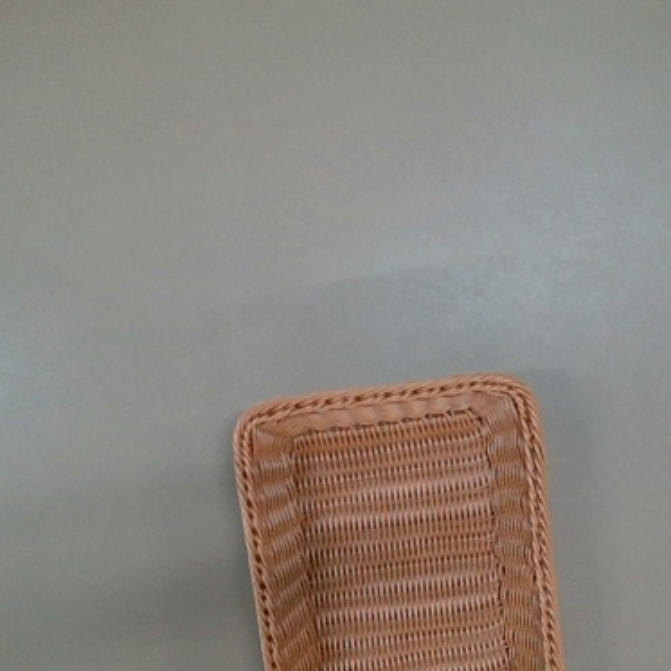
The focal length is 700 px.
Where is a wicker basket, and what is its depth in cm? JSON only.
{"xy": [394, 513], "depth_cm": 60.9}
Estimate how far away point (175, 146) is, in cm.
57.7
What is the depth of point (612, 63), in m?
0.57
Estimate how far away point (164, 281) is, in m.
0.59
